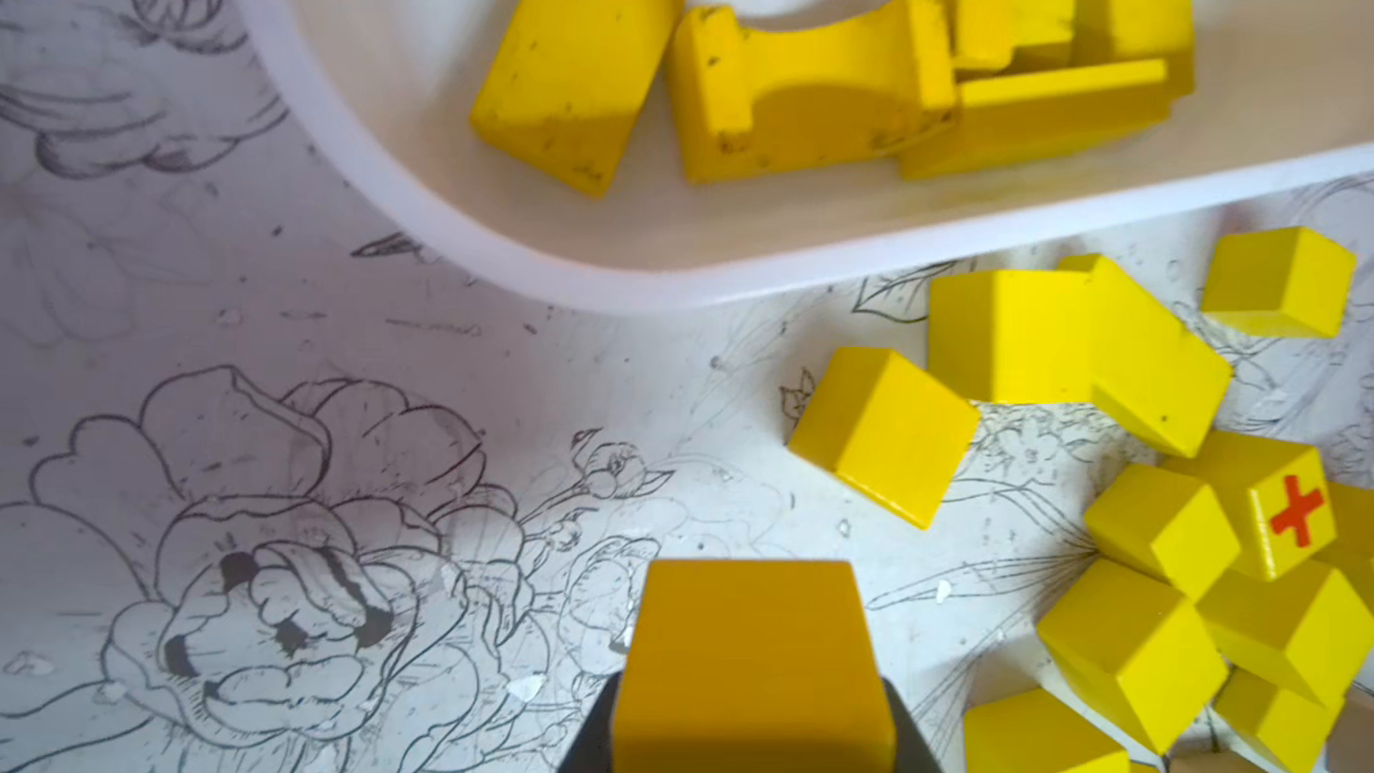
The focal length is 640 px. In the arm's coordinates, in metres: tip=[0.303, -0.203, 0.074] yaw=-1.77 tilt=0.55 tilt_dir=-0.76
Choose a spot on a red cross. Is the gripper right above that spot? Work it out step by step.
Red cross: pixel (1292, 511)
Going straight down, the gripper lands at: (752, 712)
Gap right in the image ≈ 0.171 m
Gap up in the image ≈ 0.007 m
Image right, in the arm's axes = (cos(yaw), sin(yaw)) = (cos(-1.77), sin(-1.77)) = (-0.198, -0.980)
Image up, in the arm's axes = (-sin(yaw), cos(yaw)) = (0.980, -0.198)
Move = gap right · image right + gap up · image up = 0.171 · (-0.198, -0.980) + 0.007 · (0.980, -0.198) = (-0.027, -0.169) m
Goal = tip + move = (0.303, -0.203) + (-0.027, -0.169) = (0.276, -0.372) m
Distance to move = √((-0.027)² + (-0.169)²) = 0.171 m
Lined up (within 0.02 m)? 0.171 ≥ 0.02, so no
